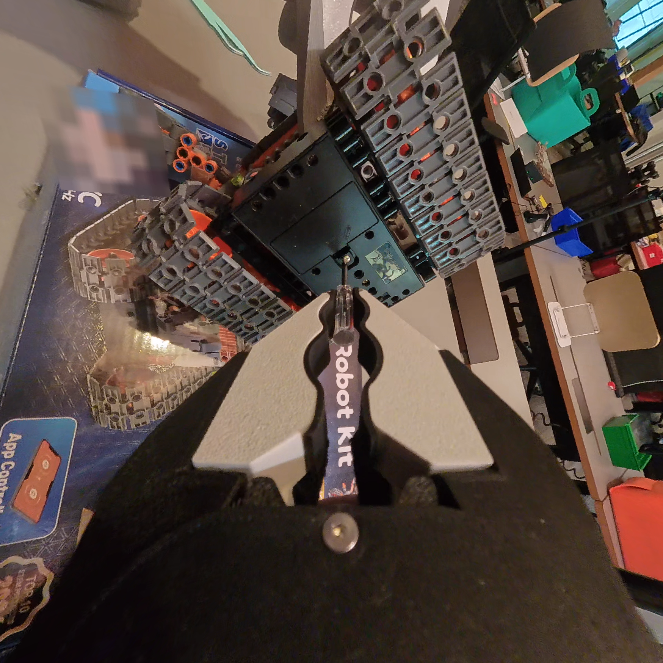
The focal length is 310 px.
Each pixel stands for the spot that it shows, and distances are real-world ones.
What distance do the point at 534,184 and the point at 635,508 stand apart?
1695mm

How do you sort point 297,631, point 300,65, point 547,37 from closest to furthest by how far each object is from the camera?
point 297,631 → point 300,65 → point 547,37

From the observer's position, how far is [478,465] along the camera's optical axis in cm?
6.3

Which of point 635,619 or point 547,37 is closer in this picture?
point 635,619

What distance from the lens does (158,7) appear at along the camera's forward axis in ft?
1.00

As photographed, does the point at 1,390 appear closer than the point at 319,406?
No

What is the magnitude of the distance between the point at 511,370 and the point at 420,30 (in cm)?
55.4

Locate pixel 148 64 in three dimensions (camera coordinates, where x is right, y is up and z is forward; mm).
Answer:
(-171, 251, 286)

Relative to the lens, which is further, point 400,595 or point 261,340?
point 261,340

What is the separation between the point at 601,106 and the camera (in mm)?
4019

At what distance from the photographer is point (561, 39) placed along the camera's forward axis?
1.48m

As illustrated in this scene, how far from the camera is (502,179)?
1.62 m

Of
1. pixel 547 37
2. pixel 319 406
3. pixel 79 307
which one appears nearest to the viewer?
pixel 319 406

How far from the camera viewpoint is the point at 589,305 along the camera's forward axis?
4.677 feet

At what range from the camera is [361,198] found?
0.14m

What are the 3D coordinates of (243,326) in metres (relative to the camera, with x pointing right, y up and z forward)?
(-0.051, 0.003, 0.181)

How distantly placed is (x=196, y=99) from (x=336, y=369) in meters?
0.30

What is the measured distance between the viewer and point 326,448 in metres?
0.24

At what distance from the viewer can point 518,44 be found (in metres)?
1.10

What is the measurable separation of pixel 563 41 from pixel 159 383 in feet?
7.83

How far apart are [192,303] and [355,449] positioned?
17.2 cm

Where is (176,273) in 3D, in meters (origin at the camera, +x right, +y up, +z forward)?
(-0.080, 0.030, 0.161)

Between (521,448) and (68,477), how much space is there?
200mm
